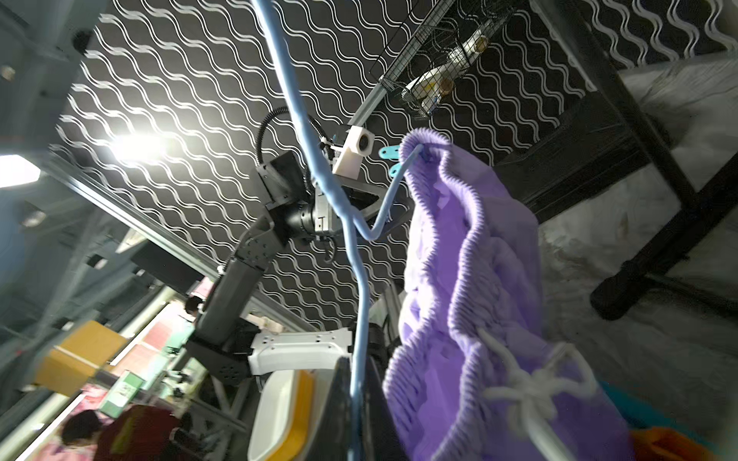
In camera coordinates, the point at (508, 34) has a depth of 62.3cm.
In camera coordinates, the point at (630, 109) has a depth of 27.2cm.
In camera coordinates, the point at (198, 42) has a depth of 57.2cm.
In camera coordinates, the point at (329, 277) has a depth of 81.8cm.
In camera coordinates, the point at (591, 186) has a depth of 45.1cm.
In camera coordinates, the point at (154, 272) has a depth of 81.1cm.
